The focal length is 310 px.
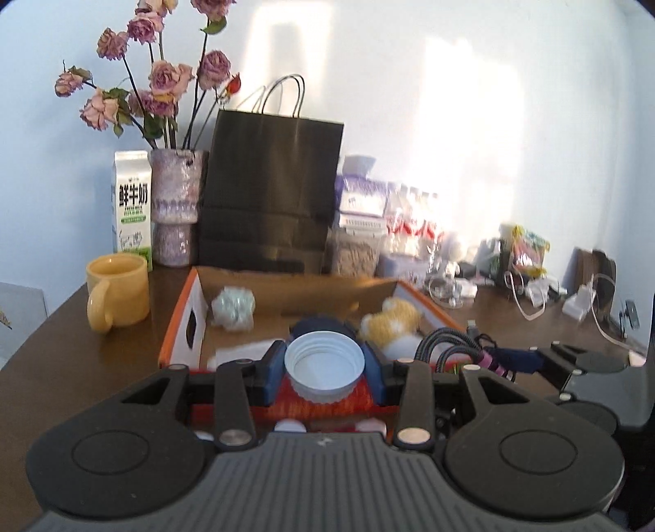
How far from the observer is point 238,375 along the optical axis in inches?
3.53

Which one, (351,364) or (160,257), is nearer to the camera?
(351,364)

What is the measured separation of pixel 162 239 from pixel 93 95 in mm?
327

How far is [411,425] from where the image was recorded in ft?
0.207

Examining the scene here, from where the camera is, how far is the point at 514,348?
46.7 centimetres

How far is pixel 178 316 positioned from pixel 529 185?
3.354 feet

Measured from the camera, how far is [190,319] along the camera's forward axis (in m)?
0.322

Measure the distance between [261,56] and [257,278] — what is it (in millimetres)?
519

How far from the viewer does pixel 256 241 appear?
1.967ft

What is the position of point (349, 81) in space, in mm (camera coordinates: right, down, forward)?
(56, -452, 616)

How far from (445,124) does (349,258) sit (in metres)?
0.451

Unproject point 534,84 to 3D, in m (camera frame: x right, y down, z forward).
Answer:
(0.691, -0.626, 0.685)

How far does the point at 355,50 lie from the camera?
588 mm

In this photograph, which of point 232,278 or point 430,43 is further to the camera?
point 430,43

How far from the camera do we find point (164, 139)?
19.17 inches

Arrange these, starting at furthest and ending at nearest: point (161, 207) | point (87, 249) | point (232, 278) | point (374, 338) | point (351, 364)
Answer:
point (87, 249) > point (161, 207) > point (232, 278) > point (374, 338) > point (351, 364)

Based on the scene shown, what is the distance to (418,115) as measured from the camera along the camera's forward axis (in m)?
0.675

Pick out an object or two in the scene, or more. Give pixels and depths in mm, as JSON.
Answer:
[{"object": "milk carton", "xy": [131, 205], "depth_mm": 470}, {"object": "black paper bag", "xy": [270, 197], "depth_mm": 578}, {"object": "white plastic bottle cap", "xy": [324, 365], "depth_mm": 129}, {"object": "yellow plush toy", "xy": [393, 323], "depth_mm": 368}, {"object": "yellow mug", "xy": [117, 289], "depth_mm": 327}, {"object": "open red cardboard box", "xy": [180, 323], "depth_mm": 281}]
